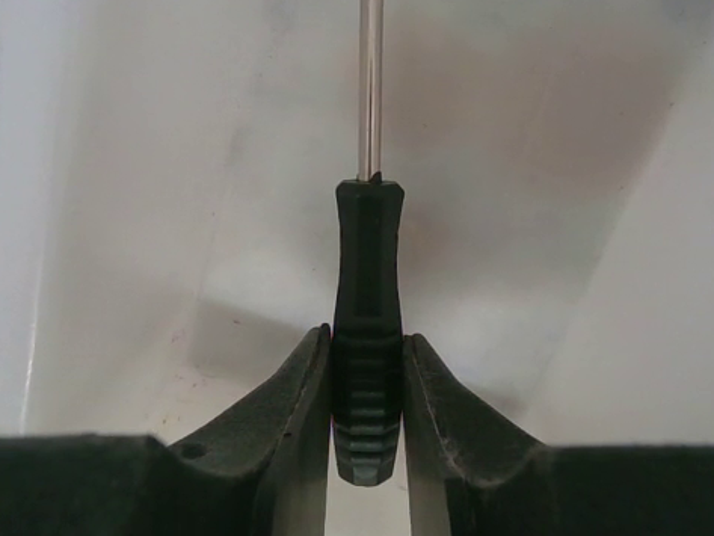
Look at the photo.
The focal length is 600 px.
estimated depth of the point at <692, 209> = 15 cm.
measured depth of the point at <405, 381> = 13 cm.
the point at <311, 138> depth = 15 cm.
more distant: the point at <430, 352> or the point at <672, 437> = The point at <672, 437>.
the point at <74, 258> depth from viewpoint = 17 cm.
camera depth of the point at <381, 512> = 19 cm.
